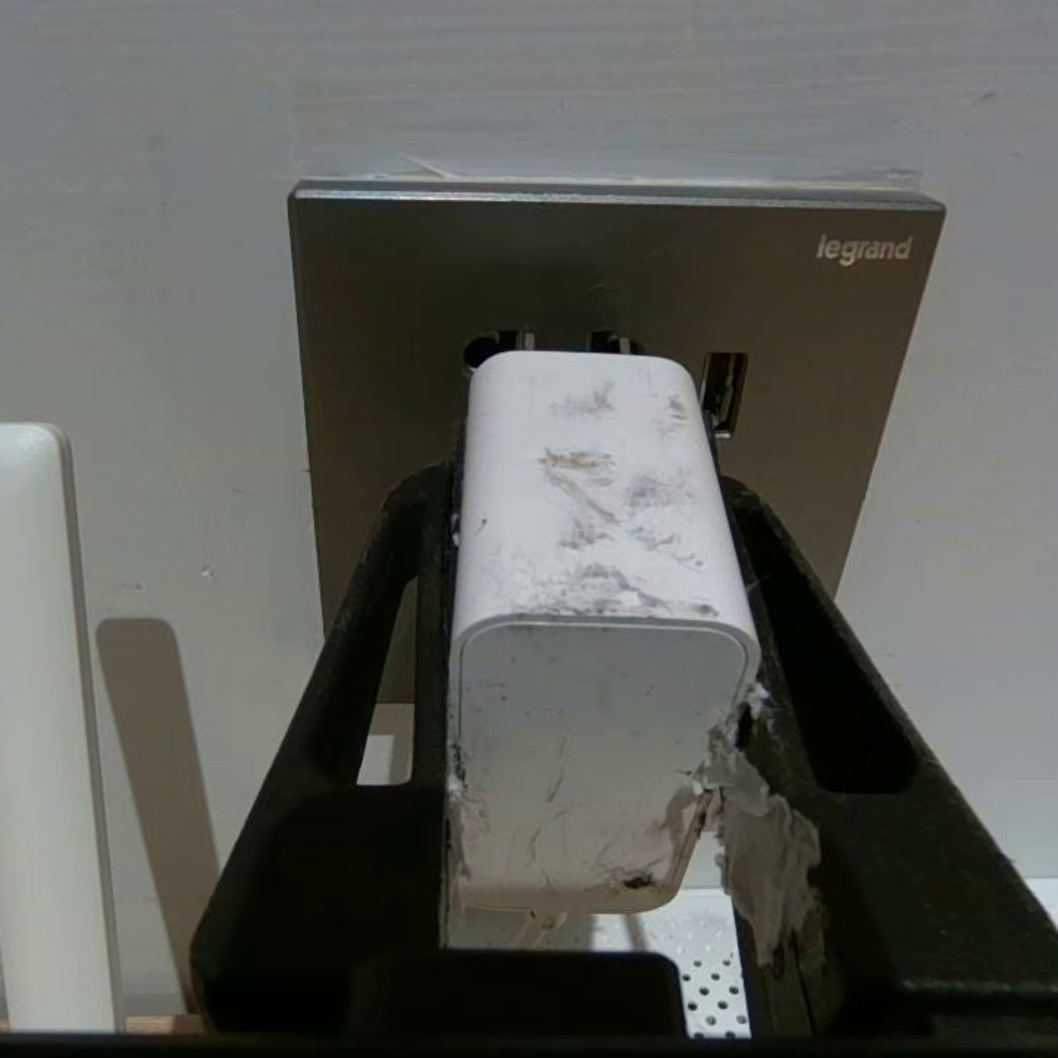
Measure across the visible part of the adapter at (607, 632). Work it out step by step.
Physical size ≈ 3.0 cm
Opposite edges: (451, 626), (757, 639)
Apparent size = √((757 − 451)² + (639 − 626)²) = 306 px
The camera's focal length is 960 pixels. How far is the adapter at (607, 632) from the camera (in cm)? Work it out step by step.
Depth = focal length × physical size ÷ apparent size = 960 × 3.0 ÷ 306 = 9.4 cm
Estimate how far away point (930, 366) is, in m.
0.145
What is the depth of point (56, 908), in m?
0.121
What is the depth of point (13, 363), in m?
0.138
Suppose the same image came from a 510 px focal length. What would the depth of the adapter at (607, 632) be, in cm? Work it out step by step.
Depth = focal length × physical size ÷ apparent size = 510 × 3.0 ÷ 306 = 5.0 cm
